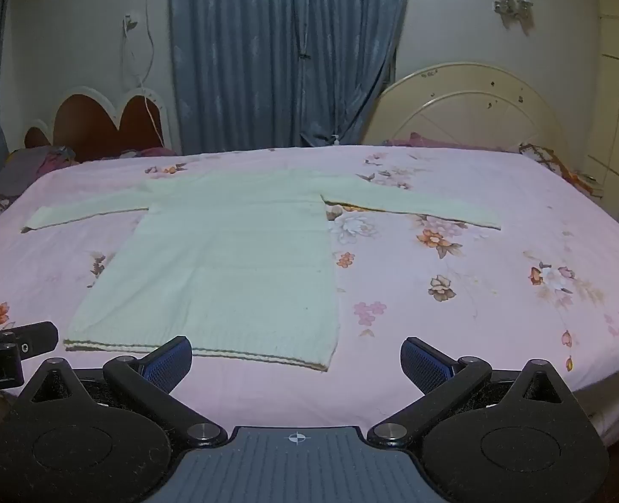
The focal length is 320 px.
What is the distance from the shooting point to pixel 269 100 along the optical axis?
1.765m

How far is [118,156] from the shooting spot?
1.817 metres

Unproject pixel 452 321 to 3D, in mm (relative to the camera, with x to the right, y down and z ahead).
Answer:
(178, 85, 359)

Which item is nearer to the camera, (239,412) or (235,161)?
(239,412)

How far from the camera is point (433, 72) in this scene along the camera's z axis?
1666 millimetres

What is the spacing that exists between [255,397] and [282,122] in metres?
1.816

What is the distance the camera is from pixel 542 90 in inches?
64.67

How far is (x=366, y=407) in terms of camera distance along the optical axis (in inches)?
10.68

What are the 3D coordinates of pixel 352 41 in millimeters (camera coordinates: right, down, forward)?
(266, -1250, 1582)

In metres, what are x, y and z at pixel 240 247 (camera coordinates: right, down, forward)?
(-0.109, -0.007, 0.490)

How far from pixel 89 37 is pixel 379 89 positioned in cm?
202.1

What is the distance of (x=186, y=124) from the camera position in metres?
1.800

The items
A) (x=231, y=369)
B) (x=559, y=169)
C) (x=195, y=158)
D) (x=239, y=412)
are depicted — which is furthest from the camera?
(x=559, y=169)

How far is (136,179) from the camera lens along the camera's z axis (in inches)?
29.66

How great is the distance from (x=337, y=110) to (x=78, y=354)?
6.118 ft

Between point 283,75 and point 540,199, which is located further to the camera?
point 283,75

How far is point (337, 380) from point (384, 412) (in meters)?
0.059

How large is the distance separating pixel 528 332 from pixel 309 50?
1.827 meters

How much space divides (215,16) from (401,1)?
3.632 feet

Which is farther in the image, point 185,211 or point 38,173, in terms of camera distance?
point 38,173

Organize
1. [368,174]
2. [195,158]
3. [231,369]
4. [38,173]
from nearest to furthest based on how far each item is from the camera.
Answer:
[231,369], [368,174], [195,158], [38,173]

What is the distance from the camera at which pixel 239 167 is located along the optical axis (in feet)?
2.597

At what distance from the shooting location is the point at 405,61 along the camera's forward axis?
1650mm
